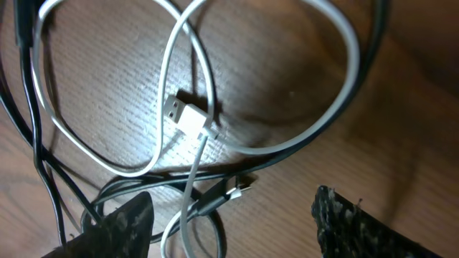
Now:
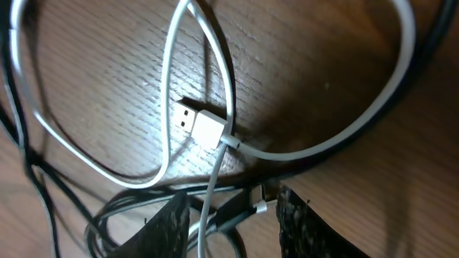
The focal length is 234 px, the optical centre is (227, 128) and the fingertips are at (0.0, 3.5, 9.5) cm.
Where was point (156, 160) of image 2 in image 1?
[150, 153]
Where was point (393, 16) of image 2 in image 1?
[340, 41]
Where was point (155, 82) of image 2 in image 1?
[152, 85]
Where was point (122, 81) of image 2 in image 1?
[123, 84]
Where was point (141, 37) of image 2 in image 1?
[141, 48]
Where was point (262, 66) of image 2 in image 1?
[240, 76]
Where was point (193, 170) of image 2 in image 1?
[182, 162]
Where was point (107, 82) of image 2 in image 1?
[110, 84]
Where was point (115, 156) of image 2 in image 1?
[113, 149]
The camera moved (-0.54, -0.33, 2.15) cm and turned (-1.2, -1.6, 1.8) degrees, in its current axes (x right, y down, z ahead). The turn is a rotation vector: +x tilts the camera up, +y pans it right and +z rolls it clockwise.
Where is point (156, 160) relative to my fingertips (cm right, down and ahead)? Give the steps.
Same point in image 1: (150, 153)
Lens distortion: small
Corrected for the turn = (150, 153) rotated by (1.2, 1.6, -1.8) degrees = (158, 150)
Disparity in y = 150 - 160 = -10 px
Pixels from centre = 150 - 128 = 22 px
Depth = (focal length · move down - pixels from centre · move ahead) / disparity = (234 · (-0.33) - 22 · 2.15) / (-10) = (-77.22 - 47.3) / (-10) = -124.52 / (-10) = 12.5 cm
Right of the camera = (x - centre x) · depth / focal length = (156 - 227) · 12.5 / 234 = -3.8 cm
Down from the camera = (y - centre y) · depth / focal length = (160 - 128) · 12.5 / 234 = 1.7 cm
Offset = (right, down, depth) - fingertips = (-3.8, 1.7, 12.5) - (0.0, 3.5, 9.5) = (-3.8, -1.8, 3.0) cm
Between the fingers? no
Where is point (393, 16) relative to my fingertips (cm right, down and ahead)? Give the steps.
Same point in image 1: (340, 41)
Lens distortion: small
Corrected for the turn = (340, 41) rotated by (1.2, 1.6, -1.8) degrees = (346, 30)
Disparity in x = 346 - 393 = -47 px
Pixels from centre = 346 - 227 = 119 px
Depth = (focal length · move right - pixels from centre · move ahead) / disparity = (234 · (-0.54) - 119 · 2.15) / (-47) = (-126.36 - 255.85) / (-47) = -382.21 / (-47) = 8.1 cm
Right of the camera ≈ 5.9 cm
Down from the camera ≈ -4.0 cm
Offset = (right, down, depth) - fingertips = (5.9, -4.0, 8.1) - (0.0, 3.5, 9.5) = (5.9, -7.5, -1.4) cm
Between the fingers? no
